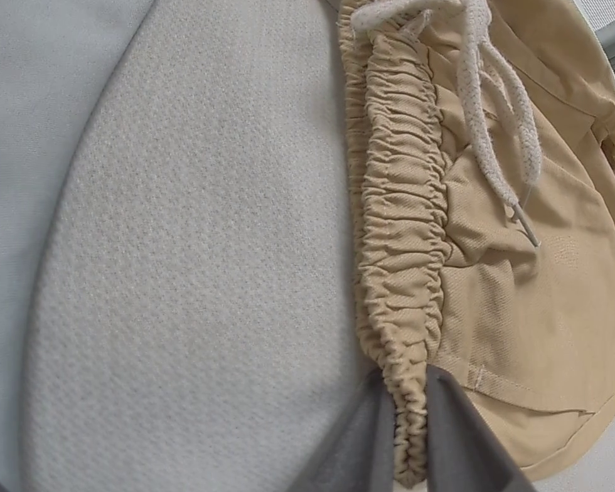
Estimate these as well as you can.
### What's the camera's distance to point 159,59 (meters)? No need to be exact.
0.08 m

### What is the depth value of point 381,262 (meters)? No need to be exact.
0.08 m

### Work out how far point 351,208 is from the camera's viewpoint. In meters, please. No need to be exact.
0.09 m

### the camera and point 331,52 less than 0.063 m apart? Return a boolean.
False

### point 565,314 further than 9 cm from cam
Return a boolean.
True

